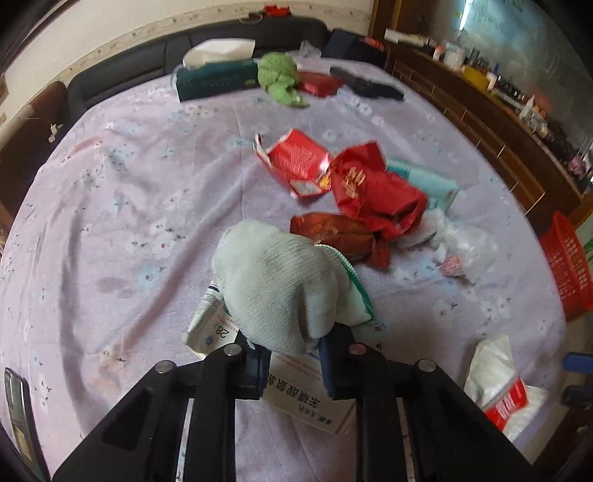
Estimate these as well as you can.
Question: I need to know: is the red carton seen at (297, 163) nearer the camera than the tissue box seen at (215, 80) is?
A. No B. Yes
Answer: B

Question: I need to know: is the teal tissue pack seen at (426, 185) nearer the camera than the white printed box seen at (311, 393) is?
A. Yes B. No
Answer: B

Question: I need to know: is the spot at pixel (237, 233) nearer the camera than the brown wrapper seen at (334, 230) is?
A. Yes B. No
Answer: A

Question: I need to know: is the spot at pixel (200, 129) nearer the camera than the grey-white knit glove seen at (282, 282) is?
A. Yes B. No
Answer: B

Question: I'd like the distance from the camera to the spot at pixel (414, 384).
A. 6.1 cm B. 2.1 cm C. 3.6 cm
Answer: A

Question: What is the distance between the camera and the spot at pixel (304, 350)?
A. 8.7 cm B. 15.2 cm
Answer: A

